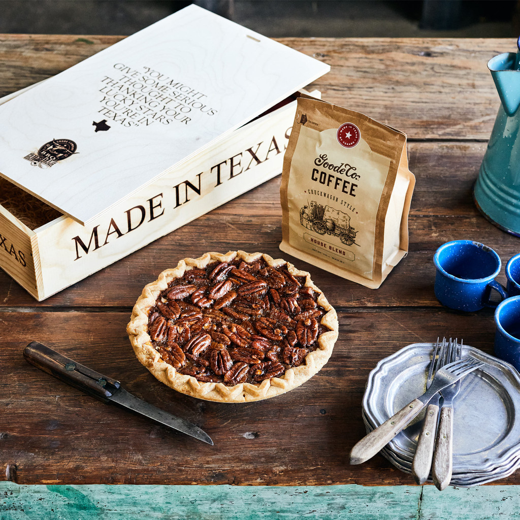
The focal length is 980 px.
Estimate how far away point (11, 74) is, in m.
1.579
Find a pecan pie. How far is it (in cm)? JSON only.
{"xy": [233, 327], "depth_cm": 113.4}
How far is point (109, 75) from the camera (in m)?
1.391
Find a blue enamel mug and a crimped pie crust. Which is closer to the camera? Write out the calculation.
Blue enamel mug: pixel (467, 275), depth ≈ 123.7 cm
Crimped pie crust: pixel (220, 388), depth ≈ 105.3 cm
Depths: 105.3 < 123.7
Closer: crimped pie crust
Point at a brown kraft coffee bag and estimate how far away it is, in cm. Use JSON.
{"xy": [345, 193], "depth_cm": 120.1}
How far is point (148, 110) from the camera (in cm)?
132.4
